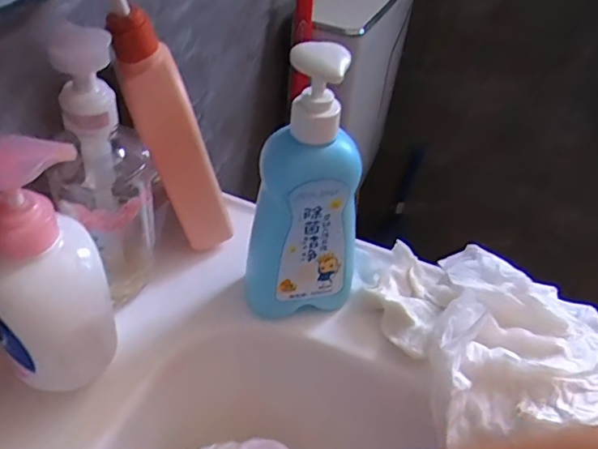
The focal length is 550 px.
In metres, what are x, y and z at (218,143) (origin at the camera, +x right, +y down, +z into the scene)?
(-0.092, -0.093, 0.630)

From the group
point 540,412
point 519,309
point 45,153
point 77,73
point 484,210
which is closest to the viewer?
point 45,153

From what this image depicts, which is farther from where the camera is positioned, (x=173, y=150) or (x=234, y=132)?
(x=234, y=132)

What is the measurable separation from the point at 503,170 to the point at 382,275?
958 millimetres

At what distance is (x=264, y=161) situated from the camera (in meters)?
0.365

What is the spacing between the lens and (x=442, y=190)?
4.464 feet

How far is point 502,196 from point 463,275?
0.964 metres

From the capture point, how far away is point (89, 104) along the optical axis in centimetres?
33.1

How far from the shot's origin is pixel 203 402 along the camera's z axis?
454 millimetres

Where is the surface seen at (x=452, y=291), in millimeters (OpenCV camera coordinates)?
(124, 54, 444)

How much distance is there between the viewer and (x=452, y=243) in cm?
152.4

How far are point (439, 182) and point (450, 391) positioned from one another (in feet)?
3.318

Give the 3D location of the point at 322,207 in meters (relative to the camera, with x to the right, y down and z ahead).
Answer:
(0.016, -0.011, 0.366)

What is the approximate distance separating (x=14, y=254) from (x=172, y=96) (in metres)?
0.147

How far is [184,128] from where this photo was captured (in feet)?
1.294

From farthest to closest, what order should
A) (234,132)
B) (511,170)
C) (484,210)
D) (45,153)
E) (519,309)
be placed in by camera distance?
(484,210) → (511,170) → (234,132) → (519,309) → (45,153)

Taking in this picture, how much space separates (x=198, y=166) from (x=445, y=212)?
111.9 centimetres

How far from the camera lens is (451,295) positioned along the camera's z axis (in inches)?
17.45

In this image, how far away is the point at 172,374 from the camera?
0.443m

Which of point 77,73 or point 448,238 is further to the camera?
point 448,238

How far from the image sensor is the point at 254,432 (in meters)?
0.460

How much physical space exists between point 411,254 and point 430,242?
1132mm

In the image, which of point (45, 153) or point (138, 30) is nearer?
point (45, 153)
